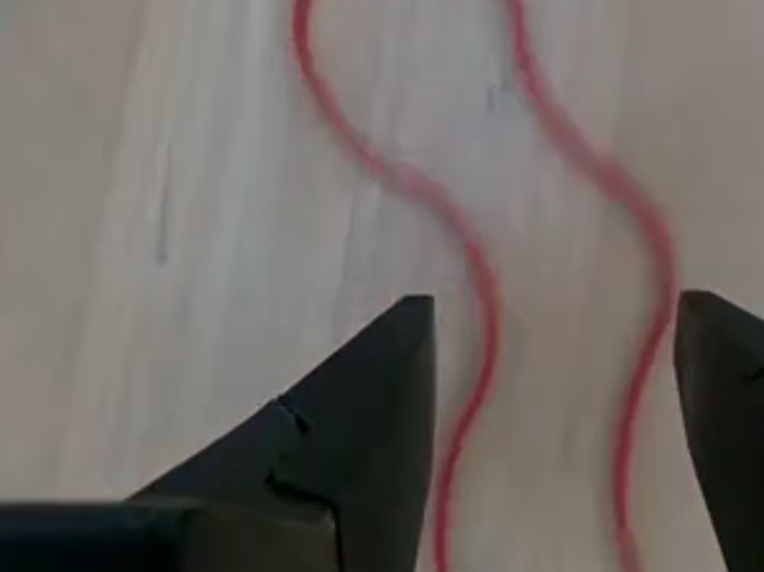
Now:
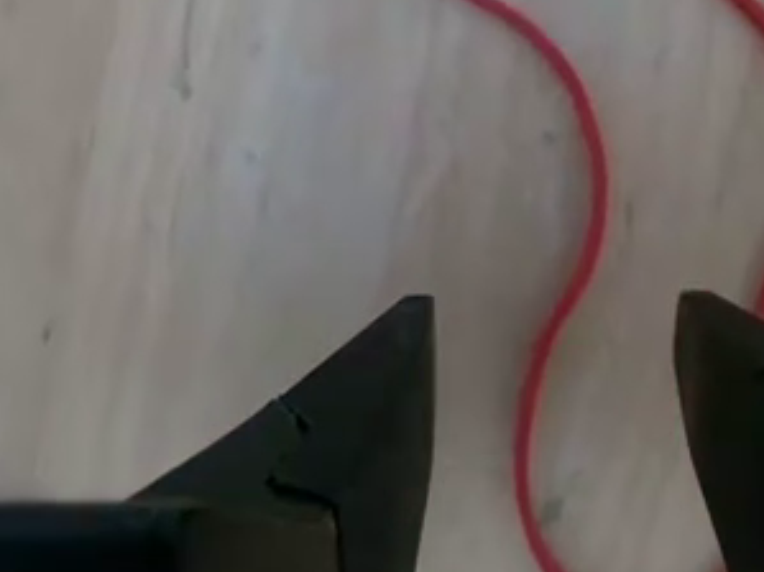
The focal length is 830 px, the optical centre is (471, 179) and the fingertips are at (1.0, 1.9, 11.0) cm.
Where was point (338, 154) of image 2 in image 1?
[283, 300]
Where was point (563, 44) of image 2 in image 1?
[460, 201]
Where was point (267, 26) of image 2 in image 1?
[226, 206]
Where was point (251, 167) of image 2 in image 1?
[215, 313]
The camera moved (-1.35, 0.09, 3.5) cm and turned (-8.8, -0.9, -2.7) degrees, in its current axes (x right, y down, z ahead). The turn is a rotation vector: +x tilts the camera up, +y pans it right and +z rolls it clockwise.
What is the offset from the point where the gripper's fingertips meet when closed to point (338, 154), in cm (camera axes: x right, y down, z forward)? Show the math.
Same point in image 1: (283, 300)
Lens distortion: small
Corrected for the turn = (283, 300) rotated by (8.8, 0.9, 2.7) degrees = (296, 163)
Disparity in x = 296 − 338 = -42 px
Pixels from centre = 296 − 471 = -175 px
Depth = (focal length × move right − pixels from centre × move ahead) / disparity = (830 × (-1.35) − (-175) × 3.5) / (-42) = (-1120.5 − (-612.5)) / (-42) = -508 / (-42) = 12.1 cm
Right of the camera = (x − centre x) × depth / focal length = (338 − 471) × 12.1 / 830 = -1.9 cm
Down from the camera = (y − centre y) × depth / focal length = (154 − 179) × 12.1 / 830 = -0.4 cm
Offset = (right, down, depth) − fingertips = (-1.9, -0.4, 12.1) − (1.0, 1.9, 11.0) = (-2.9, -2.3, 1.1) cm
If I closed now, would that point be between the fingertips? no
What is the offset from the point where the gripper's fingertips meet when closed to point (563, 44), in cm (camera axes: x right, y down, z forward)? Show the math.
Same point in image 1: (460, 201)
Lens distortion: small
Corrected for the turn = (460, 201) rotated by (8.8, 0.9, 2.7) degrees = (475, 73)
Disparity in x = 475 − 563 = -88 px
Pixels from centre = 475 − 471 = 4 px
Depth = (focal length × move right − pixels from centre × move ahead) / disparity = (830 × (-1.35) − 4 × 3.5) / (-88) = (-1120.5 − 14) / (-88) = -1134.5 / (-88) = 12.9 cm
Right of the camera = (x − centre x) × depth / focal length = (563 − 471) × 12.9 / 830 = 1.4 cm
Down from the camera = (y − centre y) × depth / focal length = (44 − 179) × 12.9 / 830 = -2.1 cm
Offset = (right, down, depth) − fingertips = (1.4, -2.1, 12.9) − (1.0, 1.9, 11.0) = (0.4, -4.0, 1.9) cm
If I closed now, would that point be between the fingertips? no
